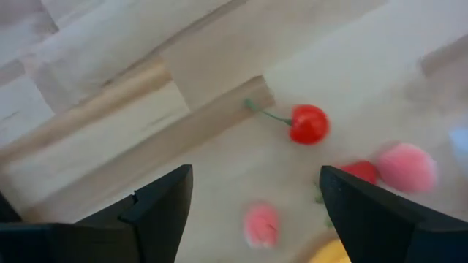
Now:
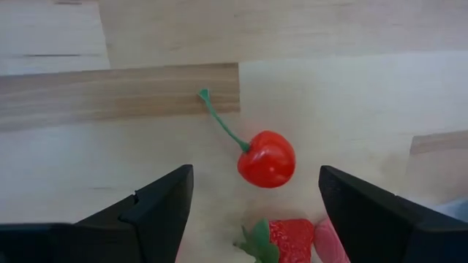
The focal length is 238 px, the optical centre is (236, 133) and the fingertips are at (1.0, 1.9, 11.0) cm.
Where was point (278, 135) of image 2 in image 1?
[308, 106]
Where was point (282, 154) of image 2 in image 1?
[315, 115]
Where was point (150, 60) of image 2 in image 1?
[210, 96]
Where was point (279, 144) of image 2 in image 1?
[310, 110]
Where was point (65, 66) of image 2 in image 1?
[167, 122]
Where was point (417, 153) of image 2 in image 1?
[430, 73]
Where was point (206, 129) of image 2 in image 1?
[259, 124]
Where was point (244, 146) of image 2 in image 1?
[289, 122]
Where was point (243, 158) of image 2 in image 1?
[291, 129]
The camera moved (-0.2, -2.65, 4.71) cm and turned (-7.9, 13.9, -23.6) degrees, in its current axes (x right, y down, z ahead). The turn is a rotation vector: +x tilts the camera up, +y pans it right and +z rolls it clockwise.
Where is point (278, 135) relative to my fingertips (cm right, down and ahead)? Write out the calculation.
Match in image 1: (308, 106)
Lens distortion: small
Without the rotation = (308, 106) rotated by (7.9, -13.9, 23.6) degrees = (261, 94)
Parallax in y = 94 − 135 = -41 px
Pixels from centre = 94 − 133 = -39 px
Depth = (focal length × move down − pixels from centre × move ahead) / parallax = (238 × (-2.65) − (-39) × 4.71) / (-41) = (-630.7 − (-183.69)) / (-41) = -447.01 / (-41) = 10.9 cm
Right of the camera = (x − centre x) × depth / focal length = (278 − 236) × 10.9 / 238 = 1.9 cm
Down from the camera = (y − centre y) × depth / focal length = (135 − 133) × 10.9 / 238 = 0.1 cm
From the fingertips = (right, down, depth) − fingertips = (1.9, 0.1, 10.9) − (1.0, 1.9, 11.0) = (0.9, -1.8, -0.1) cm
If I closed now, would that point be between the fingertips? maybe
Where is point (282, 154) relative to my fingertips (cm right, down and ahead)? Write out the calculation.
Match in image 1: (315, 115)
Lens distortion: small
Without the rotation = (315, 115) rotated by (7.9, -13.9, 23.6) degrees = (264, 105)
Parallax in y = 105 − 154 = -49 px
Pixels from centre = 105 − 133 = -28 px
Depth = (focal length × move down − pixels from centre × move ahead) / parallax = (238 × (-2.65) − (-28) × 4.71) / (-49) = (-630.7 − (-131.88)) / (-49) = -498.82 / (-49) = 10.2 cm
Right of the camera = (x − centre x) × depth / focal length = (282 − 236) × 10.2 / 238 = 2.0 cm
Down from the camera = (y − centre y) × depth / focal length = (154 − 133) × 10.2 / 238 = 0.9 cm
From the fingertips = (right, down, depth) − fingertips = (2.0, 0.9, 10.2) − (1.0, 1.9, 11.0) = (1.0, -1.0, -0.8) cm
If I closed now, would that point be between the fingertips? maybe
